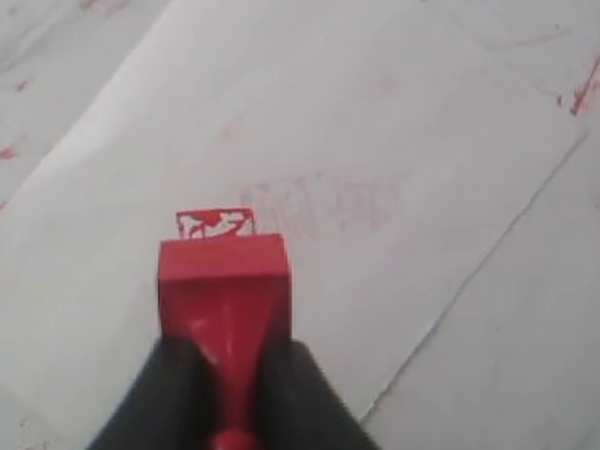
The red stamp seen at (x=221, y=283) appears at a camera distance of 0.112 metres.
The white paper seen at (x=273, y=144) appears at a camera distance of 0.204 metres.
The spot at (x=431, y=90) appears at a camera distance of 0.209 metres.
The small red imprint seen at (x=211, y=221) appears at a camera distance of 0.200 metres.
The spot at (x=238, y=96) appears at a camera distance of 0.205 metres.
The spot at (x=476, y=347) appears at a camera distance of 0.202 metres.
